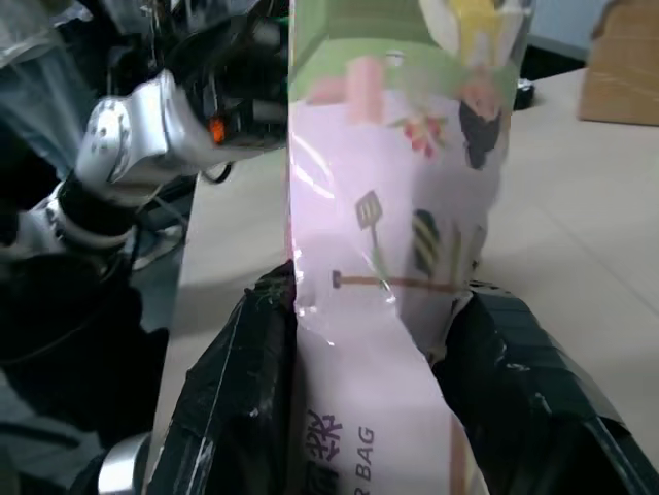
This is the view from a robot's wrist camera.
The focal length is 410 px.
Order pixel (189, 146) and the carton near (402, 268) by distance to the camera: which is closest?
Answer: The carton near (402, 268) is in front.
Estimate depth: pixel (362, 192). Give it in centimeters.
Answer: Roughly 6.2 centimeters.
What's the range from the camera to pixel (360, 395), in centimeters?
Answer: Roughly 6.6 centimeters from the viewpoint.
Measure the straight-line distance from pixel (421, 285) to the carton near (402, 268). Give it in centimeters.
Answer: Roughly 0.5 centimeters.
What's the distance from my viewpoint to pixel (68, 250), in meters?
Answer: Looks like 0.322 meters.
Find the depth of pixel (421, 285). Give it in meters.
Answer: It's 0.065 meters away.
